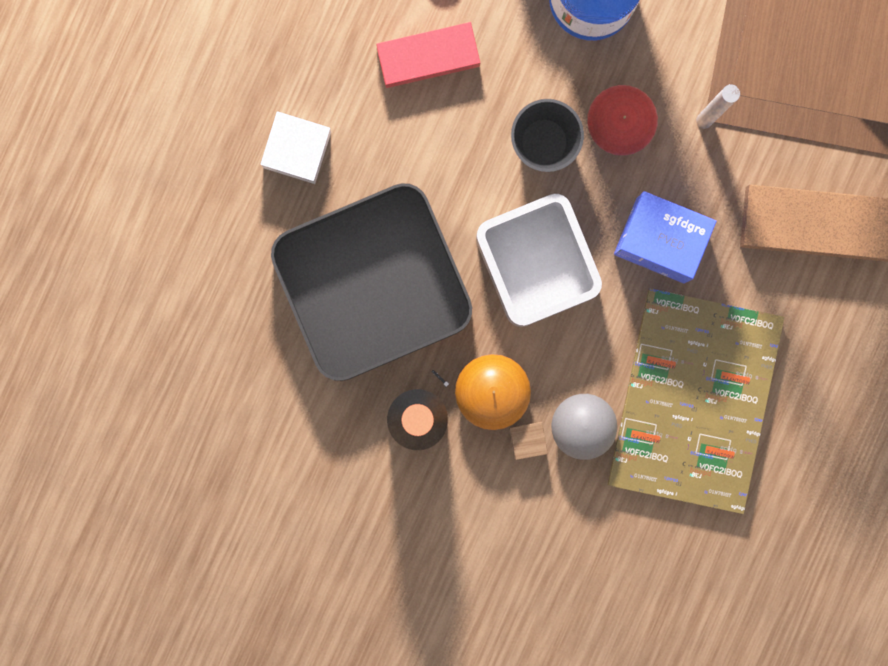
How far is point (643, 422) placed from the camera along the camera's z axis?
3709mm

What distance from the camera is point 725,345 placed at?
3.711 m

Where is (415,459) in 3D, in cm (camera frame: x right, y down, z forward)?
(-2.9, 12.8, 372.6)

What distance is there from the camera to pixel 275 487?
12.219 ft

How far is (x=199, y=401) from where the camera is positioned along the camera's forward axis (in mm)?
3725

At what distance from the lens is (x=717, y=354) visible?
3.711 meters

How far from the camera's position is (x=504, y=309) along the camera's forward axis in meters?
3.718

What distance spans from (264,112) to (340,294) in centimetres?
20.1

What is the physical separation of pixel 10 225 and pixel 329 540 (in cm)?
45.6

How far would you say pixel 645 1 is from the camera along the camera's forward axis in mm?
3738

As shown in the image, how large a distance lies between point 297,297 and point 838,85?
0.631 meters

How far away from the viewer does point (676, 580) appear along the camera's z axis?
3725mm

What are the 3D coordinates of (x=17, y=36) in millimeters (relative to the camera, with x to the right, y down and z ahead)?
(-435, -302, 3732)

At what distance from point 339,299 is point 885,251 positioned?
1.819ft
